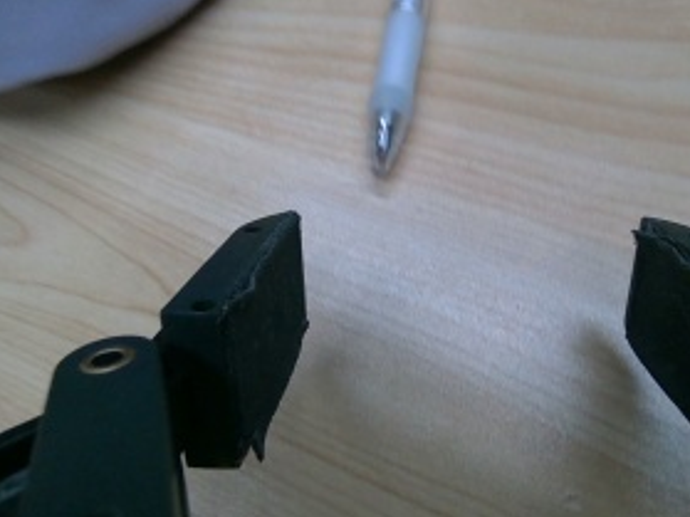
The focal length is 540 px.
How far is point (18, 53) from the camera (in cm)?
12.8
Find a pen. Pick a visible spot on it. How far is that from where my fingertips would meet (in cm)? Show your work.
Where the fingertips would meet: at (464, 266), depth ≈ 11.2 cm
Pen: at (399, 60), depth ≈ 14.6 cm
Ahead = object depth - fingertip depth = 14.6 - 11.2 = 3.4 cm
Right of the fingertips ≈ -1.5 cm
Down from the fingertips ≈ -5.4 cm
Distance = √(ahead² + right² + down²) = √(3.4² + (-1.5)² + (-5.4)²) = 6.6 cm
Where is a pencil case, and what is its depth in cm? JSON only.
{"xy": [35, 1], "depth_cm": 12.7}
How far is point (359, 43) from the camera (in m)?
0.163
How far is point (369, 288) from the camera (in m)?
0.121
